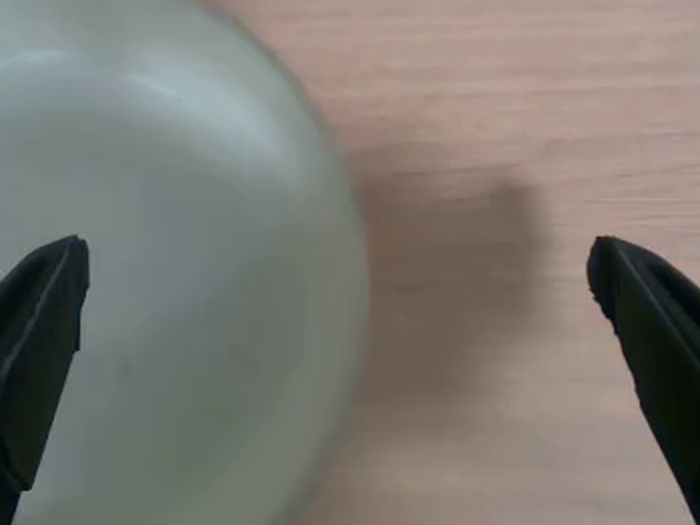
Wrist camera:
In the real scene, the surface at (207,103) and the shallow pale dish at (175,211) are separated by 0.031 metres, point to point.
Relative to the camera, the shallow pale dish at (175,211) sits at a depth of 0.165 metres.
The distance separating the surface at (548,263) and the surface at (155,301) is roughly 0.097 metres.
